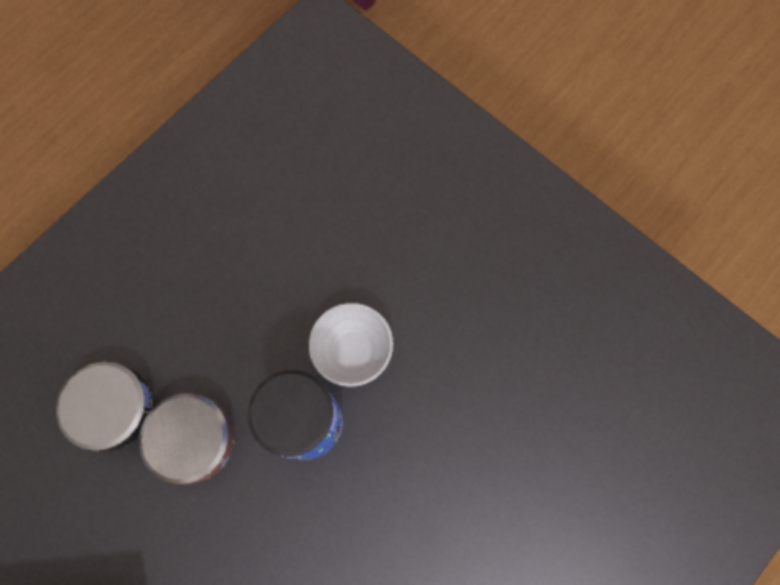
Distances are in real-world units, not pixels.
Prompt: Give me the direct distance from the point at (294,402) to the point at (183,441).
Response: 14.1 centimetres

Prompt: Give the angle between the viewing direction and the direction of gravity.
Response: 15°

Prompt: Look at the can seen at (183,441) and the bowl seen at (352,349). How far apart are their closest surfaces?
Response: 10.0 centimetres

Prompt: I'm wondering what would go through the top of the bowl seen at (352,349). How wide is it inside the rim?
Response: 7.8 centimetres

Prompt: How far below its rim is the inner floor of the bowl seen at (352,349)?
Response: 3.2 centimetres

